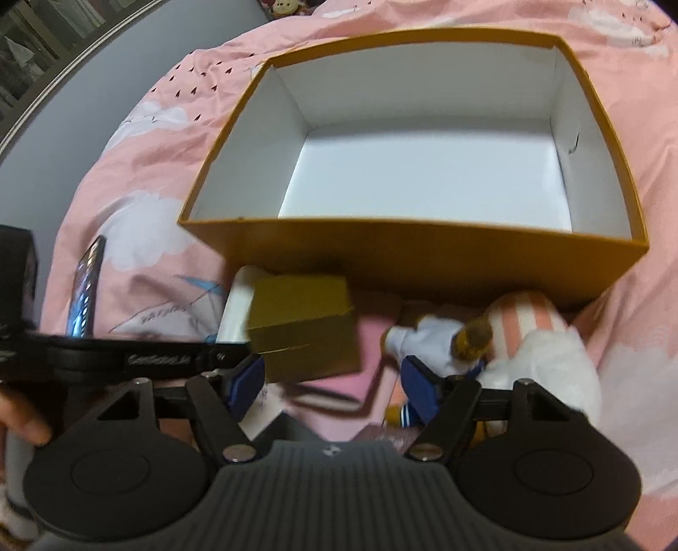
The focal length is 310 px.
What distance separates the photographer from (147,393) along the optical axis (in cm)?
7.6

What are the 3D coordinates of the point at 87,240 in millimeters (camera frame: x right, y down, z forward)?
(-294, -54, 294)

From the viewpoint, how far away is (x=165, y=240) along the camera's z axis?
259 millimetres

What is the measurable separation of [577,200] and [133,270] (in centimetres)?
38.0

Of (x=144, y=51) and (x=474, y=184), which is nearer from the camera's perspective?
(x=474, y=184)

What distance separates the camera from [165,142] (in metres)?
0.368

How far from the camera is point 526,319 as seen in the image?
15.5 centimetres

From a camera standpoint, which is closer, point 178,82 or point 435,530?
point 435,530

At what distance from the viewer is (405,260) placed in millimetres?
184

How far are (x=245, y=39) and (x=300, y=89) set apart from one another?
1.190 feet

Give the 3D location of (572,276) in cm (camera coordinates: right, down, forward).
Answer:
(13.9, -0.5, 14.7)

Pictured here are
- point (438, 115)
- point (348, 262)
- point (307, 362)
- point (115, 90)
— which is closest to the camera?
point (307, 362)

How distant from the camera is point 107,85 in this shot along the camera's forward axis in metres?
0.882

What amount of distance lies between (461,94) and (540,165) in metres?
0.107

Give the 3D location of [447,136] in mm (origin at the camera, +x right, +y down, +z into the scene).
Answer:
(119, -156, 293)

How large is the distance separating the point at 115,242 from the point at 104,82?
1.251 meters

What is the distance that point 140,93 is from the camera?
103.8cm

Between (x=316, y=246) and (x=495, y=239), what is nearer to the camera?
(x=495, y=239)

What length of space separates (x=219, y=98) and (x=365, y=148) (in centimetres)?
31.2

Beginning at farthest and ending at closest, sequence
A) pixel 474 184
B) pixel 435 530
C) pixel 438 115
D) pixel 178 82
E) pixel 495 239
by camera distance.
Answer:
pixel 178 82 > pixel 438 115 > pixel 474 184 > pixel 495 239 > pixel 435 530

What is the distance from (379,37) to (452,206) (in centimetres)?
17.5

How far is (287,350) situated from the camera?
0.179 metres

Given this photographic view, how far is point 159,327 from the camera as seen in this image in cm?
23.0
